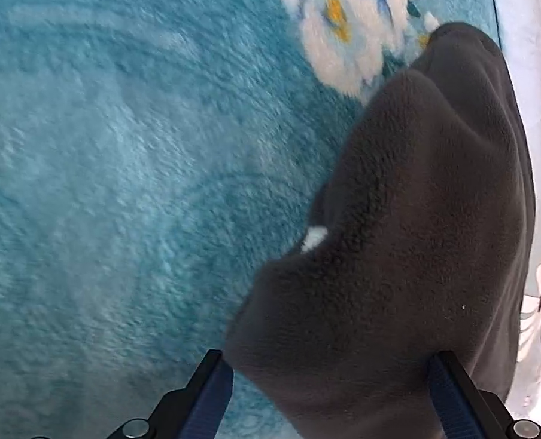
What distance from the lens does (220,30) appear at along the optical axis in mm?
120

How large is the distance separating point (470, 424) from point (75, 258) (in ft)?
0.391

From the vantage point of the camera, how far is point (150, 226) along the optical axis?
4.57 inches

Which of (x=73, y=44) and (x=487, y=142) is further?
(x=487, y=142)

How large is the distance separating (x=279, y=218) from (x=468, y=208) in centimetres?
7.4

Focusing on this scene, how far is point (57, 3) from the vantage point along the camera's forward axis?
0.271ft

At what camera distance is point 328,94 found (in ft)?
0.518

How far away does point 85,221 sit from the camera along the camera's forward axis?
10.2cm

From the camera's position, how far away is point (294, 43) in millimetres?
141

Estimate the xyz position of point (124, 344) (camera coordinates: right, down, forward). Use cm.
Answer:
(-5.1, 4.1, 11.3)

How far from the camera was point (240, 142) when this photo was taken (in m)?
0.134

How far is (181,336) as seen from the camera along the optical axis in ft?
0.418

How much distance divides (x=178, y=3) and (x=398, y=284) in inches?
4.70

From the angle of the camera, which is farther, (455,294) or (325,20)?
(325,20)

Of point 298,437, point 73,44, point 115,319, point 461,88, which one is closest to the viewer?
point 73,44

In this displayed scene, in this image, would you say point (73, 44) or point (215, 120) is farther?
point (215, 120)

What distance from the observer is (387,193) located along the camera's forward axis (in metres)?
0.107

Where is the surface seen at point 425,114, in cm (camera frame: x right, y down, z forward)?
(5.2, -3.7, 11.6)

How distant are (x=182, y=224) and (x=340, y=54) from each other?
0.106 m

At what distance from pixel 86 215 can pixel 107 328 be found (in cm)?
3.7

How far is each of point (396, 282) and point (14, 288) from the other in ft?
0.385

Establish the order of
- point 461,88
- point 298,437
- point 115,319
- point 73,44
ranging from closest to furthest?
point 73,44 < point 115,319 < point 461,88 < point 298,437

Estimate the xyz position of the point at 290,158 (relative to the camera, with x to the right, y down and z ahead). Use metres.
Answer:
(0.008, -0.025, 0.150)
